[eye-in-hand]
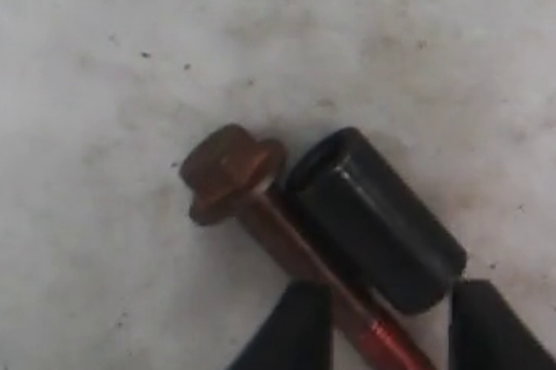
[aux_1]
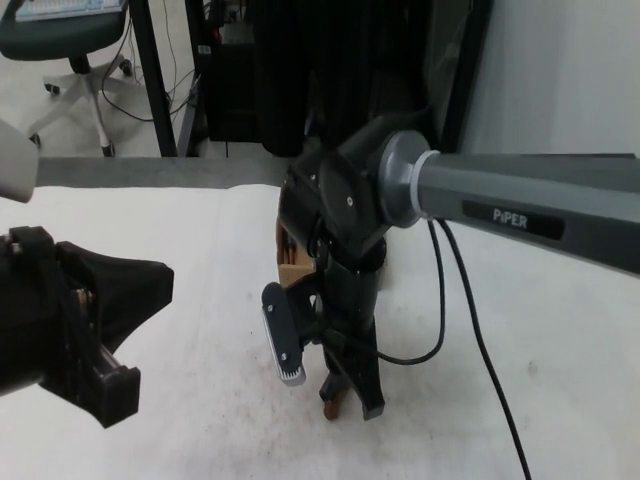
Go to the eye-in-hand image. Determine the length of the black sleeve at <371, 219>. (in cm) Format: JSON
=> {"result_cm": 3.6}
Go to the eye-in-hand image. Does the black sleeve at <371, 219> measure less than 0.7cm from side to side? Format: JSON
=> {"result": false}
